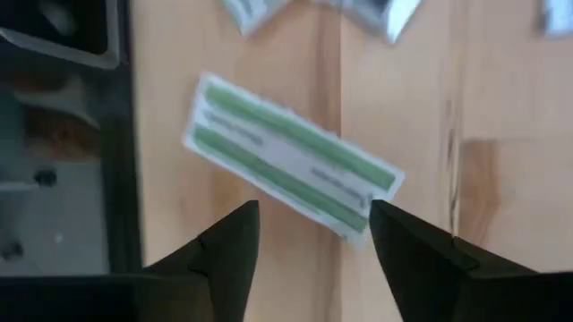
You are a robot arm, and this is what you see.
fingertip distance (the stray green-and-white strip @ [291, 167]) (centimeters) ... 2.0
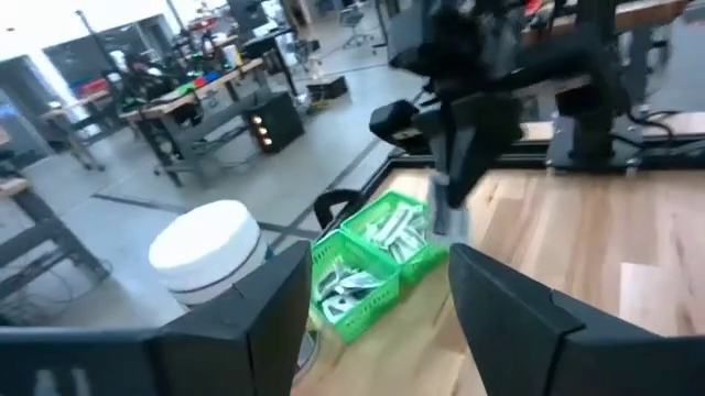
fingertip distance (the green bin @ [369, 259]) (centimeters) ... 39.6
